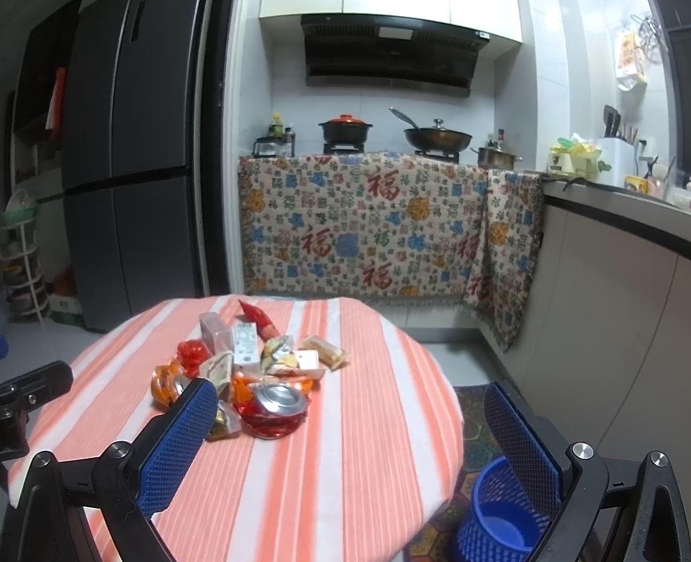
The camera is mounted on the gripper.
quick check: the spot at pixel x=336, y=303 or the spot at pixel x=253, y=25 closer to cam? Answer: The spot at pixel x=336, y=303
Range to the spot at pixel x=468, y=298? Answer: 1150 mm
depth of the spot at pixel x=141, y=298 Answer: 1182 mm
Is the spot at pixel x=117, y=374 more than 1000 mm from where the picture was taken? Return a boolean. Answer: False
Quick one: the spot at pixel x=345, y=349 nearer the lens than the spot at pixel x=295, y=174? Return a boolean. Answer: True
